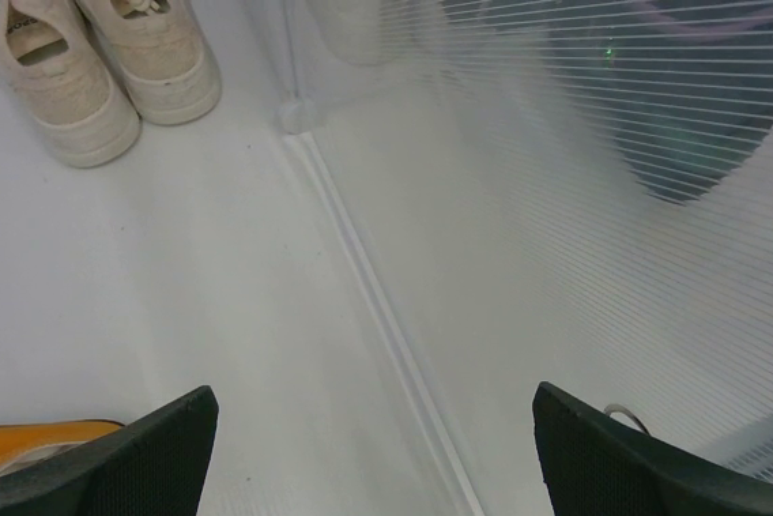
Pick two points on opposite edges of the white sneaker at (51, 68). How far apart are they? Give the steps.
Physical span ≈ 6.8 cm
Opposite edges: (17, 92), (87, 43)
Span in the image = sqrt((87 - 17)^2 + (92 - 43)^2) = 85 px
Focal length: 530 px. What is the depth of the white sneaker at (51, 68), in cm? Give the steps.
Distance from the camera = focal length * physical span / span in the image = 530 * 6.8 / 85 = 42.4 cm
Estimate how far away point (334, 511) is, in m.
0.377
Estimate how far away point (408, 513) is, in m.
0.379
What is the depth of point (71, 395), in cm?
39.6
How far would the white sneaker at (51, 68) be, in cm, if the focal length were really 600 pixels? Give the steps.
Distance from the camera = focal length * physical span / span in the image = 600 * 6.8 / 85 = 48.0 cm
